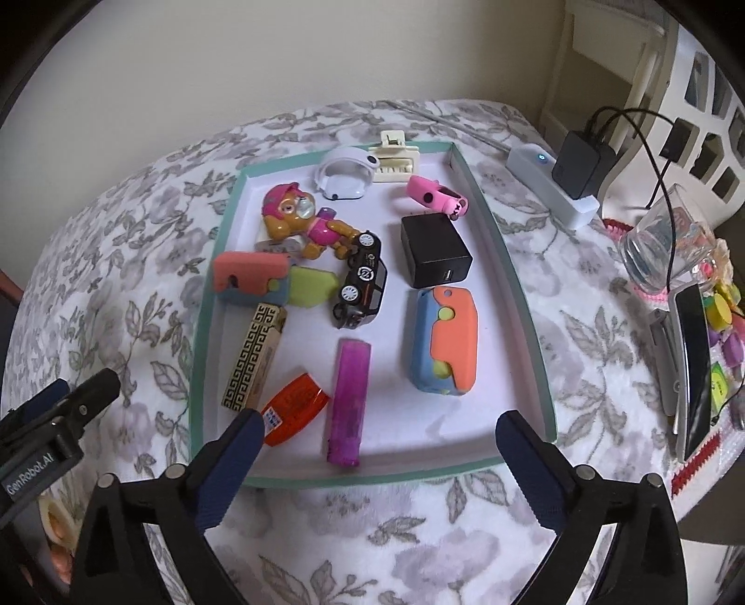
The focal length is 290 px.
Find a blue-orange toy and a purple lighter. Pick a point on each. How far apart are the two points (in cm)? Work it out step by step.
Blue-orange toy: at (447, 342), depth: about 17.2 cm
Purple lighter: at (347, 400), depth: about 17.3 cm
Difference across the image: about 7.1 cm
Depth difference = 17.3 - 17.2 = 0.1 cm
Total distance = sqrt(difference across the image^2 + depth difference^2) = sqrt(7.1^2 + 0.1^2) = 7.1 cm
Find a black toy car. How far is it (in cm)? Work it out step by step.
Pixel: (361, 286)
Opposite edges: (345, 277), (384, 288)
Apparent size = sqrt((384 - 345)^2 + (288 - 277)^2) = 41 px
Physical size: about 2.7 cm
Distance from the camera = focal length * physical size / apparent size = 290 * 2.7 / 41 = 19.1 cm
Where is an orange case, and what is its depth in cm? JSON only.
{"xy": [294, 417], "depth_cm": 16.1}
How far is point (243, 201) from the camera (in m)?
0.256
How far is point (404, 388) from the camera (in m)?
0.184
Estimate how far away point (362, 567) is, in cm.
13.9
